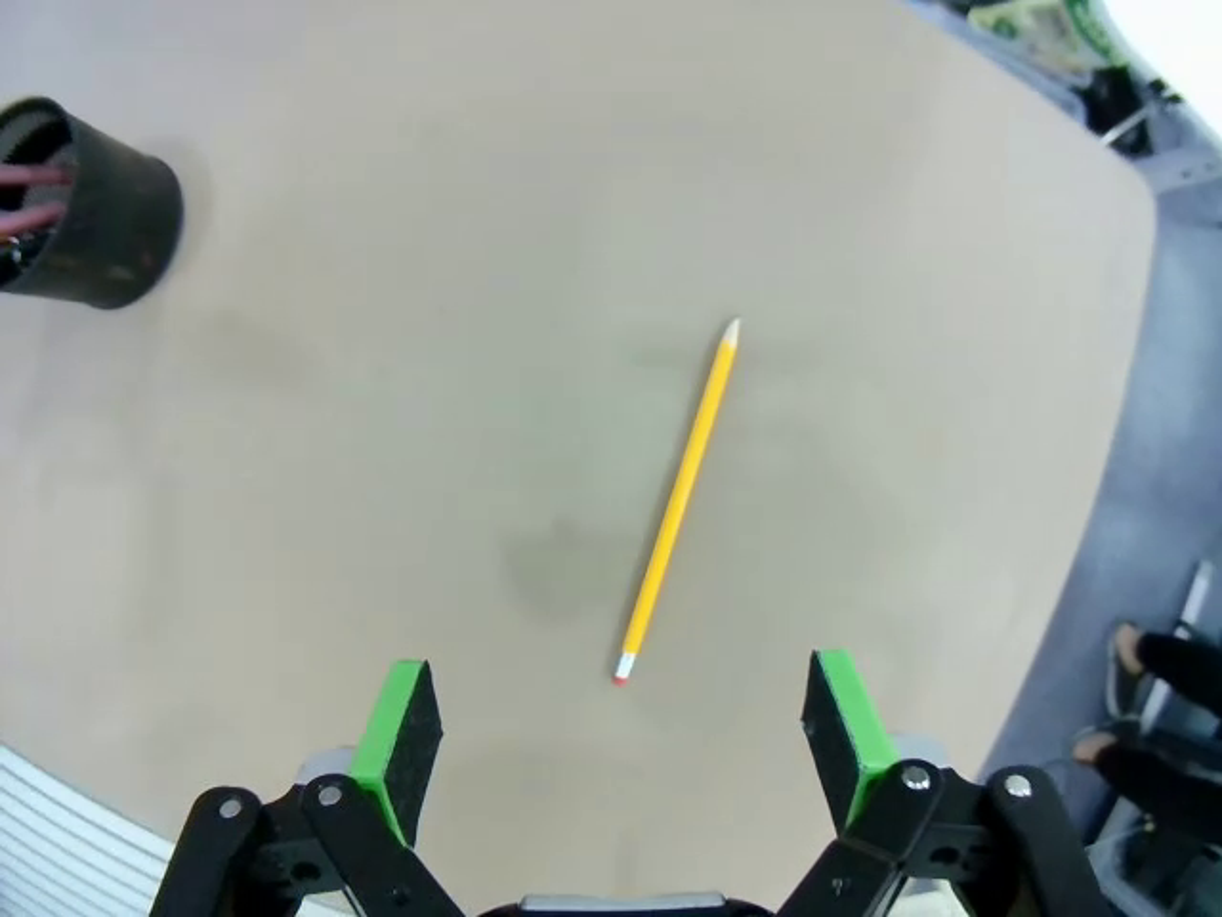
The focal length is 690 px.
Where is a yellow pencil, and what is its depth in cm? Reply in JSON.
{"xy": [690, 467], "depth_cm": 31.5}
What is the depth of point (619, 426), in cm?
31.6
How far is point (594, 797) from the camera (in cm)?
33.8
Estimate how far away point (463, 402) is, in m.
0.306
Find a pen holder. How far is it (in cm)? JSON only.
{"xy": [107, 249], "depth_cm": 22.7}
